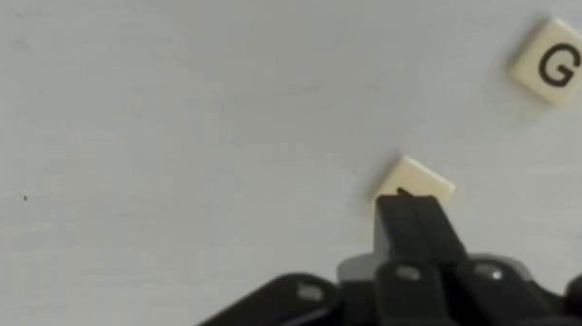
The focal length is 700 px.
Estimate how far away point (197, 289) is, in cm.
21.2
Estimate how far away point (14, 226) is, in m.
0.20
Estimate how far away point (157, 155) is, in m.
0.20
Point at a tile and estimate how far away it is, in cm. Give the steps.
Pixel: (555, 61)
Edges: (534, 92), (576, 32)
Span in pixels = √((576 - 534)² + (92 - 32)²) = 73 px
Physical span ≈ 1.9 cm
Depth = focal length · physical span / span in pixels = 700 · 1.9 / 73 = 18.2 cm
